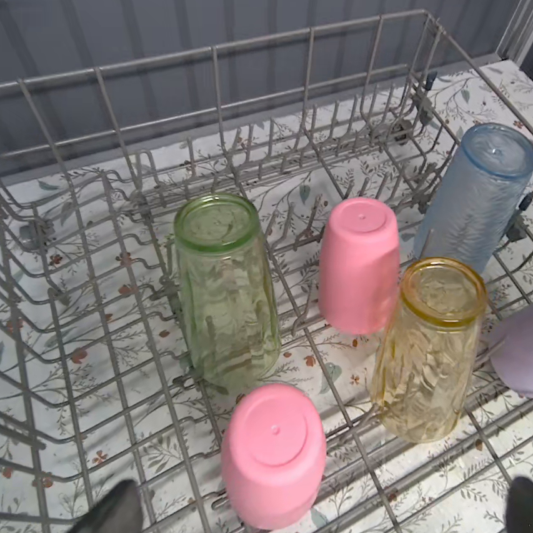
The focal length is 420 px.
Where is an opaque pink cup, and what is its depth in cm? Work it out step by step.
Location: (274, 442)
Endpoints: (222, 450), (324, 463)
Size in pixels = √((324 - 222)² + (463 - 450)²) = 103 px
Physical size ≈ 6.3 cm
Depth = focal length · physical size / size in pixels = 420 · 6.3 / 103 = 25.7 cm
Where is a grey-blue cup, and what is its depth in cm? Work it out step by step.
Location: (491, 169)
Endpoints: (440, 181), (512, 215)
Size in pixels = √((512 - 440)² + (215 - 181)²) = 80 px
Physical size ≈ 7.0 cm
Depth = focal length · physical size / size in pixels = 420 · 7.0 / 80 = 36.8 cm
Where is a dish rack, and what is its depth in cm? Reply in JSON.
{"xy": [57, 369], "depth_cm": 40.5}
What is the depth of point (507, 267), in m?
0.53
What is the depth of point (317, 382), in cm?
42.9
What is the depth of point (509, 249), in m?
0.55
